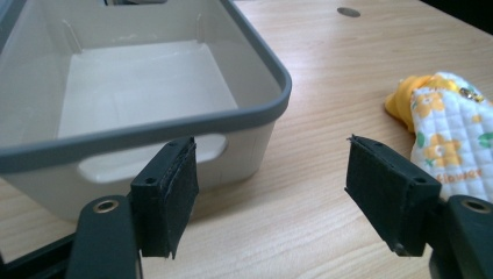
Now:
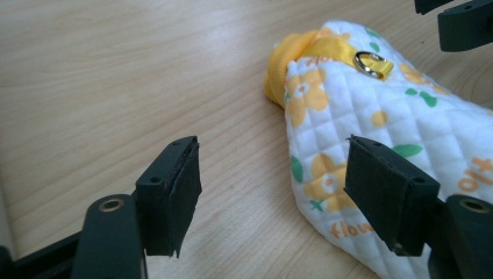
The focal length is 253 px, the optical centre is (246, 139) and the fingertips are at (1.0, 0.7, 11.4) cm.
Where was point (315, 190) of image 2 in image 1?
[430, 152]
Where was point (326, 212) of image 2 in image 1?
[434, 166]
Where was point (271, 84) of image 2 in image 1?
[397, 100]
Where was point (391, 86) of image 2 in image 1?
[483, 105]
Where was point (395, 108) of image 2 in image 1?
[487, 114]
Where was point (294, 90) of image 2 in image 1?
[422, 100]
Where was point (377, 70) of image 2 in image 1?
[475, 97]
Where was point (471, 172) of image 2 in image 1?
out of view
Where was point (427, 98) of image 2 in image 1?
out of view
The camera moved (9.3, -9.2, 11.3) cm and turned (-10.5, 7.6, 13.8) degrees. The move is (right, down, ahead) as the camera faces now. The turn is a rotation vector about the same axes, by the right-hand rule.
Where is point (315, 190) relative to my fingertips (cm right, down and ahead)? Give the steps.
Match in image 1: (430, 152)
Lens distortion: small
Corrected for the turn = (430, 152) rotated by (10.5, -7.6, -13.8) degrees = (379, 69)
Shift in y = 69 − 190 = -121 px
Pixels from centre = 69 − 139 = -70 px
Depth = (focal length × move down − pixels from centre × move ahead) / shift = (253 × (-9.2) − (-70) × 11.3) / (-121) = (-2327.6 − (-791)) / (-121) = -1536.6 / (-121) = 12.7 cm
Right of the camera = (x − centre x) × depth / focal length = (315 − 246) × 12.7 / 253 = 3.5 cm
Down from the camera = (y − centre y) × depth / focal length = (190 − 139) × 12.7 / 253 = 2.6 cm
From the fingertips = (right, down, depth) − fingertips = (3.5, 2.6, 12.7) − (1.0, 0.7, 11.4) = (2.5, 1.9, 1.3) cm
Between the fingers? no
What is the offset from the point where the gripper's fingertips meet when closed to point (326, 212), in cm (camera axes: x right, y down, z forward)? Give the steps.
Match in image 1: (434, 166)
Lens distortion: small
Corrected for the turn = (434, 166) rotated by (10.5, -7.6, -13.8) degrees = (384, 81)
Shift in y = 81 − 212 = -131 px
Pixels from centre = 81 − 139 = -58 px
Depth = (focal length × move down − pixels from centre × move ahead) / shift = (253 × (-9.2) − (-58) × 11.3) / (-131) = (-2327.6 − (-655.4)) / (-131) = -1672.2 / (-131) = 12.8 cm
Right of the camera = (x − centre x) × depth / focal length = (326 − 246) × 12.8 / 253 = 4.0 cm
Down from the camera = (y − centre y) × depth / focal length = (212 − 139) × 12.8 / 253 = 3.7 cm
From the fingertips = (right, down, depth) − fingertips = (4.0, 3.7, 12.8) − (1.0, 0.7, 11.4) = (3.0, 3.0, 1.4) cm
Between the fingers? no
